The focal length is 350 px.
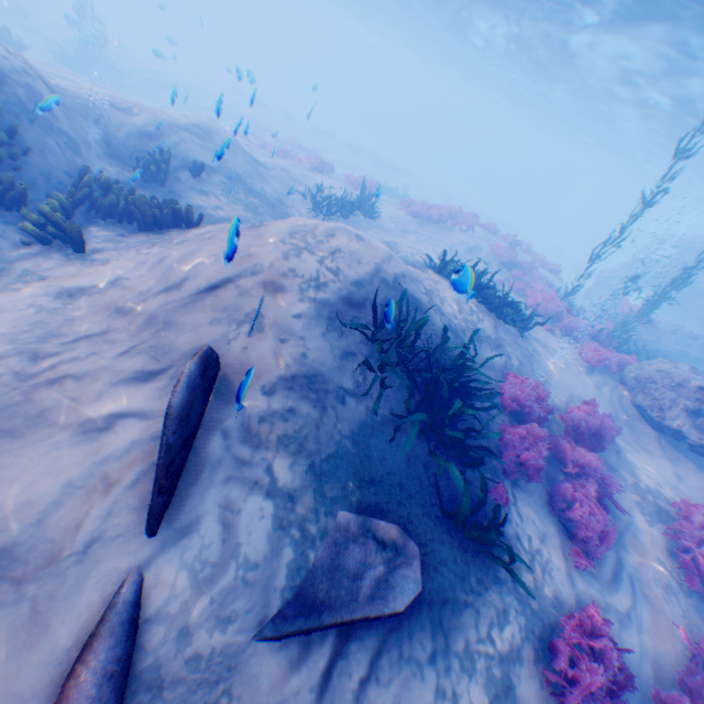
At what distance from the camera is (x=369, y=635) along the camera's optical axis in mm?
3492

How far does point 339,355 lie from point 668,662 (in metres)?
6.53

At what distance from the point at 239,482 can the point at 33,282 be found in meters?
4.65

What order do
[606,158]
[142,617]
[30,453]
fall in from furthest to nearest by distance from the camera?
[606,158] > [30,453] > [142,617]

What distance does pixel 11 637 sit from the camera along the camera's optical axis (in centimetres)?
264

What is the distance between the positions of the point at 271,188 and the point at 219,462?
11.9 m

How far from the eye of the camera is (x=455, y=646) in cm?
381

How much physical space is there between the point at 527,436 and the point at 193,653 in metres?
5.72

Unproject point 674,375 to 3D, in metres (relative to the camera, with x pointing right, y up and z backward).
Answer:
(9.57, -0.70, -10.44)

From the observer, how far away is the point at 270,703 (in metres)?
2.94

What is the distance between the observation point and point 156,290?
523 centimetres

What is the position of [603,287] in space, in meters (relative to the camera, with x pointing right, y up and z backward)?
(21.40, 5.48, -29.97)

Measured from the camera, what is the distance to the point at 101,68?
25609 mm

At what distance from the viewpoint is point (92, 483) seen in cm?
329

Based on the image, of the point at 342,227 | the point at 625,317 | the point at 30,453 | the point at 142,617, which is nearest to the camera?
the point at 142,617

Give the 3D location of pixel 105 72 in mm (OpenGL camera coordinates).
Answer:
(-18230, 20666, -25984)

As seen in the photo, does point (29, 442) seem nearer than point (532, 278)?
Yes

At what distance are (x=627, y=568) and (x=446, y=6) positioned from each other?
35700 mm

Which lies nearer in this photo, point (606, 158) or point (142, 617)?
point (142, 617)

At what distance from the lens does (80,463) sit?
132 inches

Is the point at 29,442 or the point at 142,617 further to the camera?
the point at 29,442

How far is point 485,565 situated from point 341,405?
277 centimetres

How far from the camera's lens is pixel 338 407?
4656 mm
